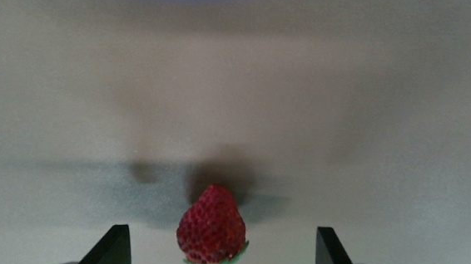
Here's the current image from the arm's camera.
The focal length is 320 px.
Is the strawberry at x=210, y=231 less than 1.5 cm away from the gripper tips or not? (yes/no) no
